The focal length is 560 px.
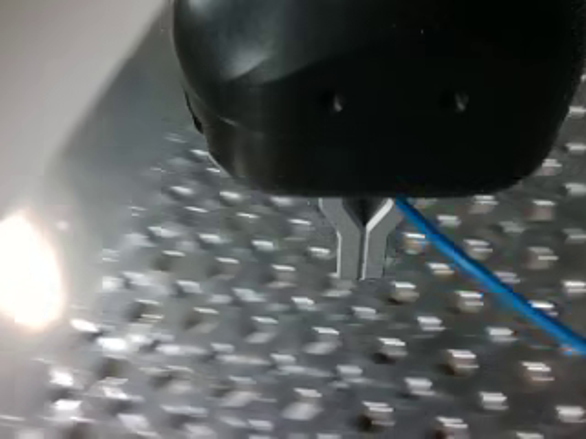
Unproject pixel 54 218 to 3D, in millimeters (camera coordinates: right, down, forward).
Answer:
(-90, 0, 217)

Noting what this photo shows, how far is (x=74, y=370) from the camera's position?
17.4 cm

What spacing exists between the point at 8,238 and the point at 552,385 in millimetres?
193

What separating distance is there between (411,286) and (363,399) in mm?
40

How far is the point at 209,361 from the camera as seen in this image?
16.9 cm

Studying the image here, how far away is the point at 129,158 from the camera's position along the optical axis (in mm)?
232

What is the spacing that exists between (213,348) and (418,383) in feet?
0.205

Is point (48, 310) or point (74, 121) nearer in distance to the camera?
point (48, 310)

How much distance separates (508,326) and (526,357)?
1.0 cm

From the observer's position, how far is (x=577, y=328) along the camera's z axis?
157 millimetres

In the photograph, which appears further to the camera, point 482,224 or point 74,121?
point 74,121

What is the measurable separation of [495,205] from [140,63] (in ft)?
0.593

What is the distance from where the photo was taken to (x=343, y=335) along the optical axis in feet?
0.550

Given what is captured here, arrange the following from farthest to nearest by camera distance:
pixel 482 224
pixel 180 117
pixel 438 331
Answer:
1. pixel 180 117
2. pixel 482 224
3. pixel 438 331

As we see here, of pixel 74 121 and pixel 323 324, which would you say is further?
pixel 74 121

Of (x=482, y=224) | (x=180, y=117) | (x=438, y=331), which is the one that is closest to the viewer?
(x=438, y=331)

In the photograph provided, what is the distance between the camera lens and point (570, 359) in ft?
0.499

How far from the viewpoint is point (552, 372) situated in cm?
15.1

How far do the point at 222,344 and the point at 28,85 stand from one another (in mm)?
181

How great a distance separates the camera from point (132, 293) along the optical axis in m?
0.189

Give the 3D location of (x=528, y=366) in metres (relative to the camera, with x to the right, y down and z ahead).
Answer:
(0.066, 0.041, 0.153)

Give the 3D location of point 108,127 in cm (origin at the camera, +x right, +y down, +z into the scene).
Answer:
(-7.9, -4.0, 24.7)

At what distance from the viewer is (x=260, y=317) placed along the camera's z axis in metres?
0.176
